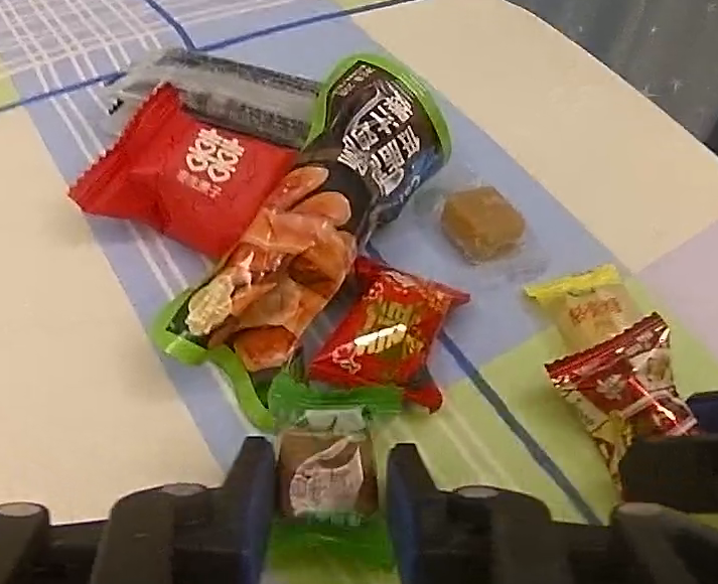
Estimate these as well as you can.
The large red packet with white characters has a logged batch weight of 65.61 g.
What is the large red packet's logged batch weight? The large red packet's logged batch weight is 65.61 g.
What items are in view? Wrapped candies, snack packets, a checked cloth, black gripper parts
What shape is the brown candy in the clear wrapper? Roughly square, with rounded corners
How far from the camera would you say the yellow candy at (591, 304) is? 21.5cm.
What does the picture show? Assorted wrapped candies and snack packets lie on a checked cloth, with black gripper parts along the bottom edge.
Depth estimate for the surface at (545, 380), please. 20.7cm.
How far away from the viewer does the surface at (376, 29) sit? 32.0cm.
